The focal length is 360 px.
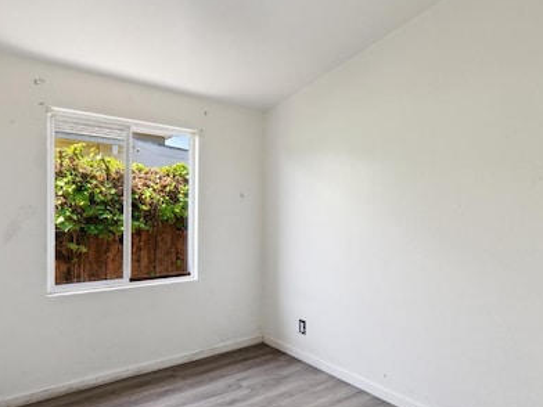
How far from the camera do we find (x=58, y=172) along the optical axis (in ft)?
8.38

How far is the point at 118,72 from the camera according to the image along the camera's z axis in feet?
8.73

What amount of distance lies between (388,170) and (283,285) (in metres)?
1.50

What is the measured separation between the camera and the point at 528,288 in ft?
6.52

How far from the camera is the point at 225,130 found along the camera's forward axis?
3.42 m

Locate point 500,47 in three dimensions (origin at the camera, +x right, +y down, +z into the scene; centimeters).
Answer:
(128, -87, 213)

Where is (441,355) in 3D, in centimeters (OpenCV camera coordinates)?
(105, 95, 231)

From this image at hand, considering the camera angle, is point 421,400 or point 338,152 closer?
point 421,400

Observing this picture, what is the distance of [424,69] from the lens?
246cm

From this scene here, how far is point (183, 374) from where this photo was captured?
113 inches

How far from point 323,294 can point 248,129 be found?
1726 mm

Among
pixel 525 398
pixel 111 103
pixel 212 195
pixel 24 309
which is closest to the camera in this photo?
pixel 525 398

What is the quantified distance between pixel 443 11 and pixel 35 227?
9.90ft

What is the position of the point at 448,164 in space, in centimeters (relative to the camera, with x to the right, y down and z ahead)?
(109, -24, 233)

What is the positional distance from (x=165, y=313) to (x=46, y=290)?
944mm

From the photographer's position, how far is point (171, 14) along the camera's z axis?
2153mm

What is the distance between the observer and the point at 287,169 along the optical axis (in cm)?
344

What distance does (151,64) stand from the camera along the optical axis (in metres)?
2.61

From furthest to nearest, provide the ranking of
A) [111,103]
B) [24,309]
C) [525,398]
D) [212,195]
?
[212,195] > [111,103] > [24,309] > [525,398]

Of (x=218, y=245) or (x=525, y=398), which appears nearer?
(x=525, y=398)

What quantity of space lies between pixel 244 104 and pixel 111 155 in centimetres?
135

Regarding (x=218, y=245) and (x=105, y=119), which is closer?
(x=105, y=119)

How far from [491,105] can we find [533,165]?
0.41 metres
